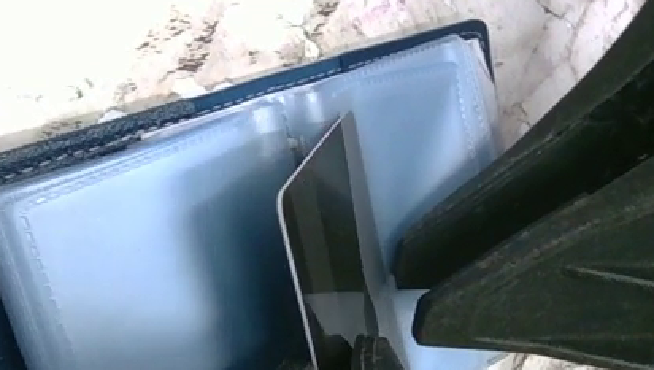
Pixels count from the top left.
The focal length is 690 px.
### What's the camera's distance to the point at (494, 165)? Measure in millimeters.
168 millimeters

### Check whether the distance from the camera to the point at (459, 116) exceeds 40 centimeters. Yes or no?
no

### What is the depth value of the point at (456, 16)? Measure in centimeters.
20.3 centimeters

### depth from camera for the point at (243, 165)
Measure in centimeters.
13.5 centimeters

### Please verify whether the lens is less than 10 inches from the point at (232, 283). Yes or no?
yes

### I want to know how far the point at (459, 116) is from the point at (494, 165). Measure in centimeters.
2.5 centimeters

